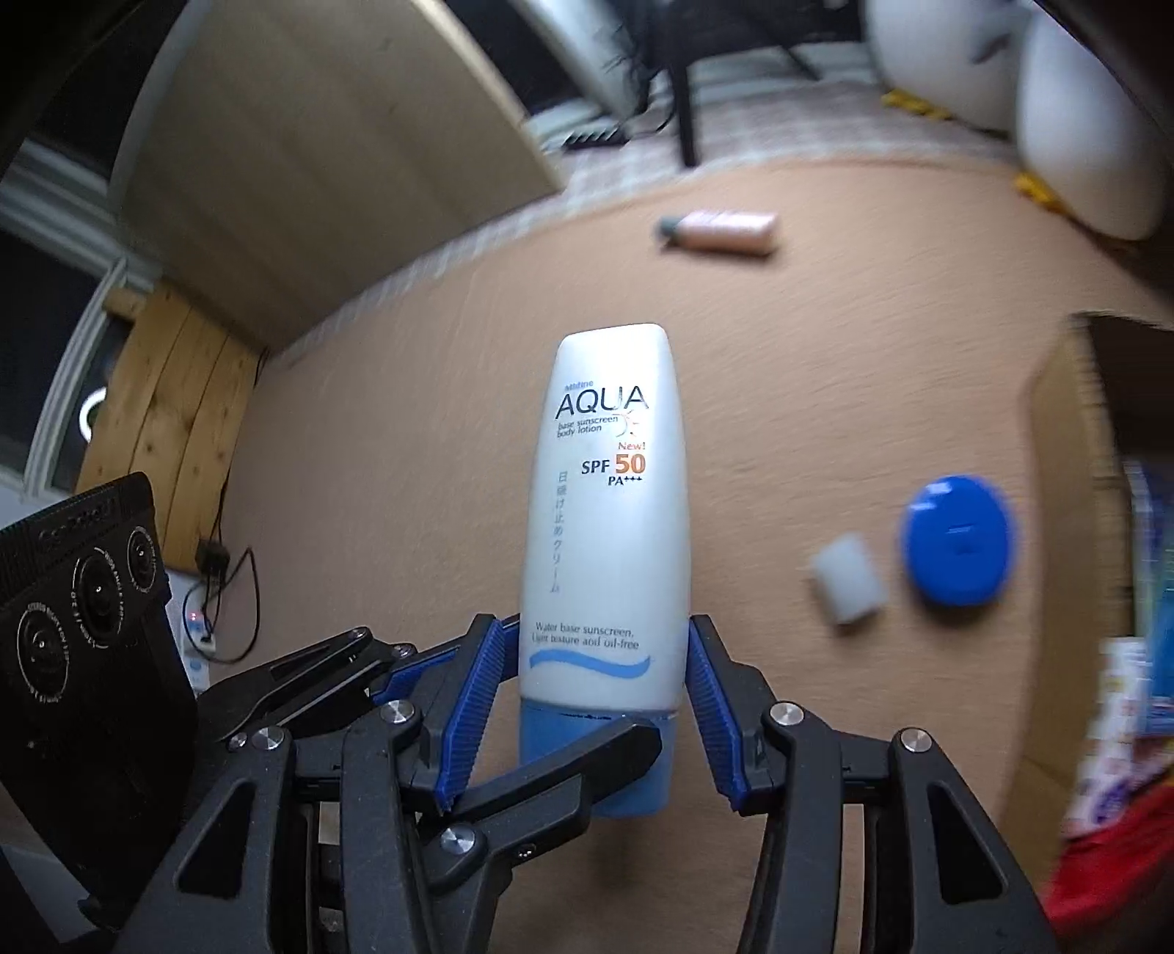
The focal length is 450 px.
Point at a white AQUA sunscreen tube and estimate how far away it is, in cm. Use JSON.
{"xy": [606, 514], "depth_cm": 11.3}
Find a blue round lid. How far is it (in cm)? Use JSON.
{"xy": [958, 540], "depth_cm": 12.5}
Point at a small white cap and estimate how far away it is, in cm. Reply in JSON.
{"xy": [847, 575], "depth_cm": 14.7}
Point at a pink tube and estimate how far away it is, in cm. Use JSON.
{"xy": [723, 231], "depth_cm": 20.6}
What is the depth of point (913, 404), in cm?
15.5
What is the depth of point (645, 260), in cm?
24.6
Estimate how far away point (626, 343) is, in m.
0.126
